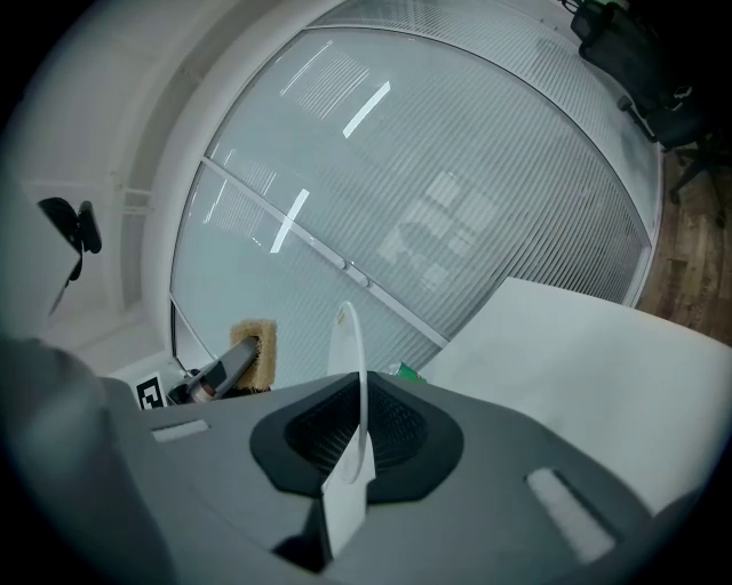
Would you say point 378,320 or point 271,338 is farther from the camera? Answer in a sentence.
Point 378,320 is the farther one.

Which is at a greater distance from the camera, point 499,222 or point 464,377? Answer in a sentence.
Point 499,222 is farther.

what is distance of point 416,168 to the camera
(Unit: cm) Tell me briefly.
Roughly 46 centimetres.

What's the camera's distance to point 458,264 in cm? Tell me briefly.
Estimated at 49 centimetres.

